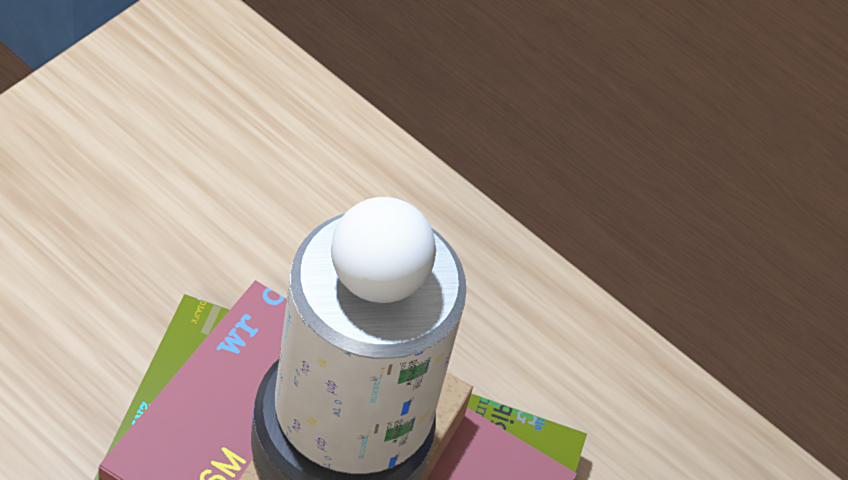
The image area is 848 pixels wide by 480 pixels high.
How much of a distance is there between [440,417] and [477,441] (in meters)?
0.04

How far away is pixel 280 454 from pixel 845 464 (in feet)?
4.49

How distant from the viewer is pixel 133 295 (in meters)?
1.01

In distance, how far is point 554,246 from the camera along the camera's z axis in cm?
222.0

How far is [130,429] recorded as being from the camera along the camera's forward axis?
92.1 centimetres

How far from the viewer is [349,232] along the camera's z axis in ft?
2.44

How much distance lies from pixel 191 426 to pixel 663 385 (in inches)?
10.29

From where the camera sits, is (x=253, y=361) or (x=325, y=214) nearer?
(x=253, y=361)

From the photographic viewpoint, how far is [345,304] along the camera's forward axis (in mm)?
769

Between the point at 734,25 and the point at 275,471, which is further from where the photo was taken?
the point at 734,25

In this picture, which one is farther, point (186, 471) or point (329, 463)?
point (186, 471)

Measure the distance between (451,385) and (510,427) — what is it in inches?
2.20

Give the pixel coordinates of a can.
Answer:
(363, 360)

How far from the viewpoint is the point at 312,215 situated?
105.1 cm

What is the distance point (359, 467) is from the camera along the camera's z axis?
2.754 ft

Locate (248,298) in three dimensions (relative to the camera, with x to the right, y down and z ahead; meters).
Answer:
(-0.091, 0.030, 0.972)

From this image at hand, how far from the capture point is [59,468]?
37.11 inches

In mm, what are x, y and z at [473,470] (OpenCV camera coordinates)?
(25, 115, 932)
